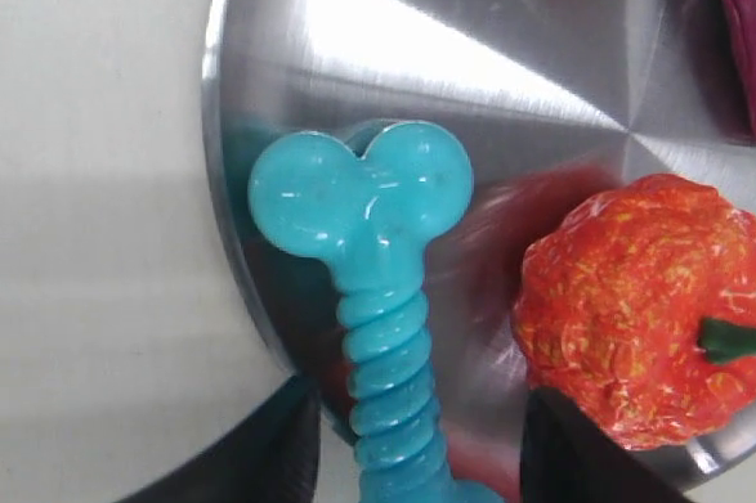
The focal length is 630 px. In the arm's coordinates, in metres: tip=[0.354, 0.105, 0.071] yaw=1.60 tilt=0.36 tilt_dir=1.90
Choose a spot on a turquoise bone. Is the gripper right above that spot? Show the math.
Turquoise bone: at (387, 359)
Going straight down, the gripper lands at: (348, 352)
Error right in the picture: about 0.008 m
Error up in the picture: about 0.000 m
Picture right, in the arm's axes = (cos(yaw), sin(yaw)) = (cos(1.60), sin(1.60)) = (-0.029, 1.000)
Picture up, in the arm's axes = (-sin(yaw), cos(yaw)) = (-1.000, -0.029)
Move = error right * picture right + error up * picture up = 0.008 * (-0.029, 1.000) + 0.000 * (-1.000, -0.029) = (0.000, 0.008) m
Goal = tip + move = (0.354, 0.105) + (0.000, 0.008) = (0.354, 0.113) m
Length of the move = sqrt(0.000^2 + 0.008^2) = 0.008 m
Lined up (within 0.02 m)? 0.008 < 0.02, so yes
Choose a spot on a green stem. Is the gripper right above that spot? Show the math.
Green stem: at (741, 341)
Going straight down, the gripper lands at: (348, 352)
Error right in the picture: about 0.094 m
Error up in the picture: about 0.005 m
Picture right, in the arm's axes = (cos(yaw), sin(yaw)) = (cos(1.60), sin(1.60)) = (-0.029, 1.000)
Picture up, in the arm's axes = (-sin(yaw), cos(yaw)) = (-1.000, -0.029)
Move = error right * picture right + error up * picture up = 0.094 * (-0.029, 1.000) + 0.005 * (-1.000, -0.029) = (-0.008, 0.094) m
Goal = tip + move = (0.354, 0.105) + (-0.008, 0.094) = (0.346, 0.199) m
Length of the move = sqrt((-0.008)^2 + 0.094^2) = 0.094 m
Lined up (within 0.02 m)? 0.094 >= 0.02, so no
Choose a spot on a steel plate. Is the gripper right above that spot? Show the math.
Steel plate: at (387, 64)
Going straight down, the gripper lands at: (348, 352)
Error right in the picture: about 0.018 m
Error up in the picture: about 0.074 m
Picture right, in the arm's axes = (cos(yaw), sin(yaw)) = (cos(1.60), sin(1.60)) = (-0.029, 1.000)
Picture up, in the arm's axes = (-sin(yaw), cos(yaw)) = (-1.000, -0.029)
Move = error right * picture right + error up * picture up = 0.018 * (-0.029, 1.000) + 0.074 * (-1.000, -0.029) = (-0.075, 0.016) m
Goal = tip + move = (0.354, 0.105) + (-0.075, 0.016) = (0.279, 0.121) m
Length of the move = sqrt((-0.075)^2 + 0.016^2) = 0.077 m
Lined up (within 0.02 m)? 0.077 >= 0.02, so no
